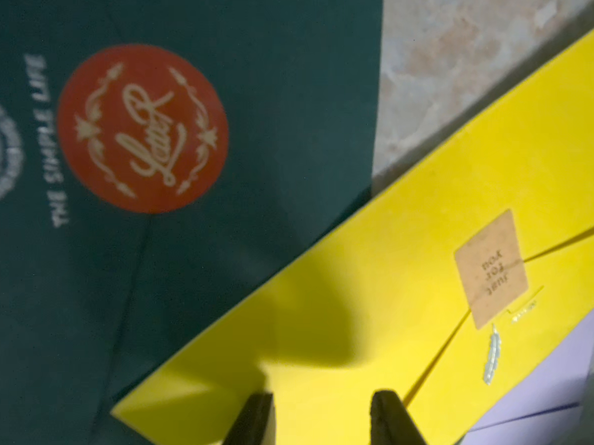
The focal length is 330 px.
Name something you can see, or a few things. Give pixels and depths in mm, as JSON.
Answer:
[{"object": "dark green envelope", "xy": [138, 127], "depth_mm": 70}]

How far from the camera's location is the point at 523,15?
0.096 meters

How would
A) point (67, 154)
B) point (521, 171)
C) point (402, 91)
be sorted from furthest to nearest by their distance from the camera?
point (521, 171), point (402, 91), point (67, 154)

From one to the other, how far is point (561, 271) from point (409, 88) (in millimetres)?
110

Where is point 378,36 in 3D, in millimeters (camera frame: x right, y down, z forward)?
(21, -44, 82)

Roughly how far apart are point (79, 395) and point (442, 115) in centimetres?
11.5

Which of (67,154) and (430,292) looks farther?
(430,292)

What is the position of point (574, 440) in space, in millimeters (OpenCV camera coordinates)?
(173, 127, 198)

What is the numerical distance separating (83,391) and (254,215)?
5.4cm

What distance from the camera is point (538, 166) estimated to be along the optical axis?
112mm

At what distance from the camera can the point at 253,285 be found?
89 mm

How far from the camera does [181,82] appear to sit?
7.0 centimetres

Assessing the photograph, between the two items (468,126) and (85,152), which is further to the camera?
(468,126)

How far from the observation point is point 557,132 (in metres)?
0.111

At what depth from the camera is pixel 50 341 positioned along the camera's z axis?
0.076m

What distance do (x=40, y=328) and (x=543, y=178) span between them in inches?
6.02

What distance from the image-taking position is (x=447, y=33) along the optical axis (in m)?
0.089

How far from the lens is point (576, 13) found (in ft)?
0.338
